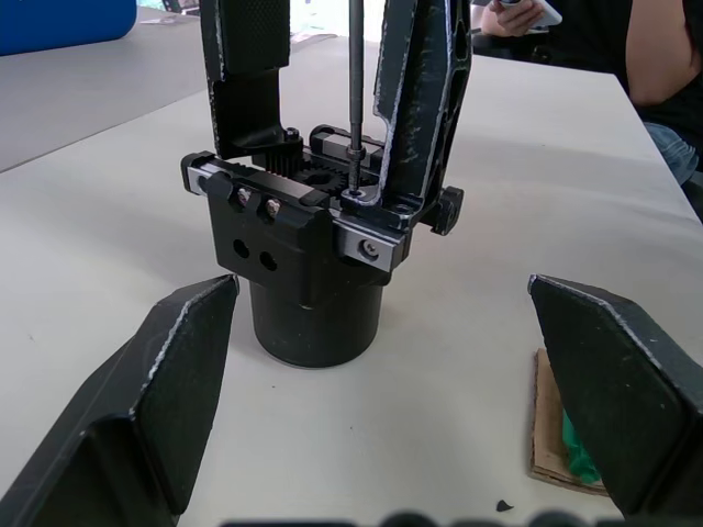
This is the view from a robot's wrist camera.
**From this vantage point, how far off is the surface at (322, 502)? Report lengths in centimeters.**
The surface at (322, 502) sits about 11.5 cm away.

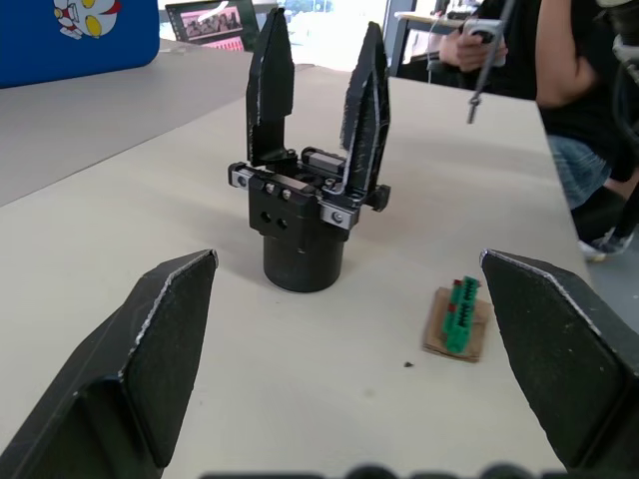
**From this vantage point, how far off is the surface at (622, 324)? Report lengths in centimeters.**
The surface at (622, 324) sits about 6.3 cm away.

